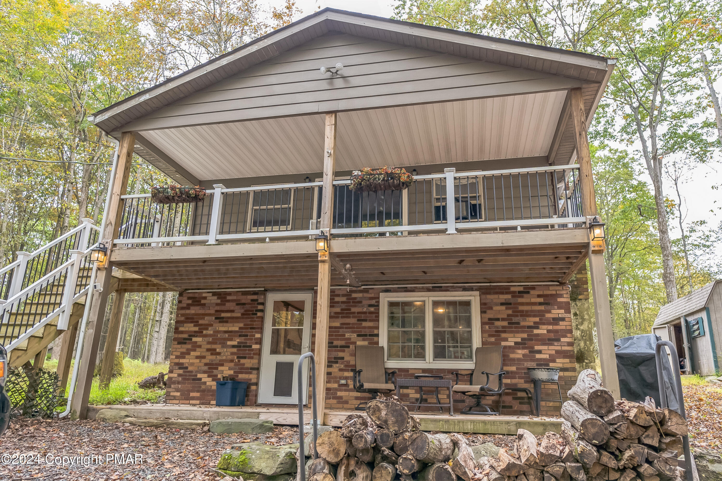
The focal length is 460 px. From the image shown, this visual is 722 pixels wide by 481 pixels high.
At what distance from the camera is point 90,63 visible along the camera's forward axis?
51.7 feet

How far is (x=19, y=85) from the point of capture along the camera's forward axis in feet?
47.1

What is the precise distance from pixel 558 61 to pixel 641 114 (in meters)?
14.3

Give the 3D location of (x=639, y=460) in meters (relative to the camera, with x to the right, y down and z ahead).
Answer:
(2.09, 1.65, 3.43)

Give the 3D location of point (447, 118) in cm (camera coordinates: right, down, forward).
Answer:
(134, -188, 705)

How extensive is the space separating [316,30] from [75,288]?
17.7 feet

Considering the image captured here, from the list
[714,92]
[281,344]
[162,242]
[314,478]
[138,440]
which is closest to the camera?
[314,478]

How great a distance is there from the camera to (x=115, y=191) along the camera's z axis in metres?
6.79

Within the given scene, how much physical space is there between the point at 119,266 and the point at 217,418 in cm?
274

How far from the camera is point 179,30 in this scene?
1568 cm

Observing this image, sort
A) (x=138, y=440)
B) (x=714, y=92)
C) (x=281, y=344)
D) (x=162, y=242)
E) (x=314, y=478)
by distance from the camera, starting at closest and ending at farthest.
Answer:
(x=314, y=478) < (x=138, y=440) < (x=162, y=242) < (x=281, y=344) < (x=714, y=92)

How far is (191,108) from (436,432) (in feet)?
19.0

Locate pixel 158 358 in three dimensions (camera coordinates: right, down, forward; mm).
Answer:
(-7075, 4115, 15945)

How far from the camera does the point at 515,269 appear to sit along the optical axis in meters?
6.84

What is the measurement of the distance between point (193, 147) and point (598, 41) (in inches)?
596

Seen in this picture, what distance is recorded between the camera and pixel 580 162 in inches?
219

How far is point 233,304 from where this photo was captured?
8.45 m

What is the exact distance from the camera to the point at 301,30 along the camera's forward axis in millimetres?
6746

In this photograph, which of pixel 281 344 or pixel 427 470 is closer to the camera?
pixel 427 470

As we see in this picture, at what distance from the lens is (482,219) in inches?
307

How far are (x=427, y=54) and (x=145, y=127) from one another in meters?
4.38

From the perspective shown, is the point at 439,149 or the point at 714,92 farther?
the point at 714,92

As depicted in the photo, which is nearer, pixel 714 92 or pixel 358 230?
pixel 358 230
